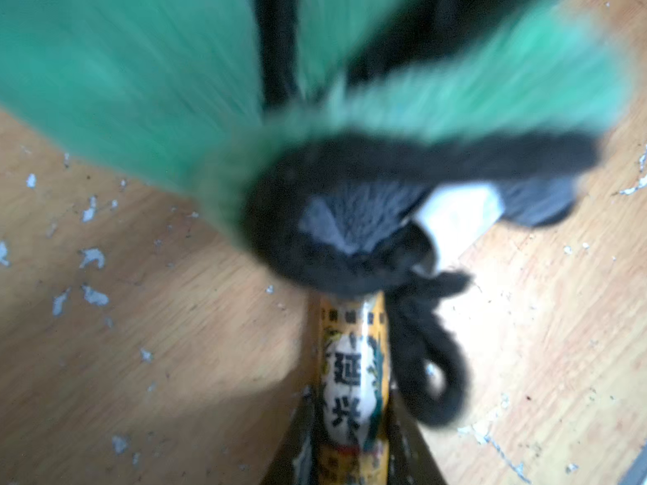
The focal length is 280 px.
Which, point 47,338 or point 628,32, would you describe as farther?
point 628,32

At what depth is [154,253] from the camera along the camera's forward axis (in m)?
0.100

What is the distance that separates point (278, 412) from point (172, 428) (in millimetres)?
33

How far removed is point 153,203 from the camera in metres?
0.101

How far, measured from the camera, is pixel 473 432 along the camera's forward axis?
101mm

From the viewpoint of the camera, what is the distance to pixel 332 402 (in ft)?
0.251

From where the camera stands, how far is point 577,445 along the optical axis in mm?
103

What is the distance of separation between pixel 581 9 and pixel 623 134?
0.060 meters

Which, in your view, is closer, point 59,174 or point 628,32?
point 59,174

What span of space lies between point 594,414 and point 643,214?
0.088 meters

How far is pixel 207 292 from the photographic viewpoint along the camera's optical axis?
9.9 centimetres

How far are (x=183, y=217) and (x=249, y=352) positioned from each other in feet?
0.163

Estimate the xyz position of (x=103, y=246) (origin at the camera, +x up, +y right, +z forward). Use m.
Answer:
(-0.001, -0.072, 0.099)

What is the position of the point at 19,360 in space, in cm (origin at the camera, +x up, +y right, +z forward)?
(-3.4, -9.2, 9.4)

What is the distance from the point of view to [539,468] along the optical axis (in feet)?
0.332

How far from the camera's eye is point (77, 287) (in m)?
0.097

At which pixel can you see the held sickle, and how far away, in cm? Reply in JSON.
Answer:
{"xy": [350, 381], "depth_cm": 7.6}
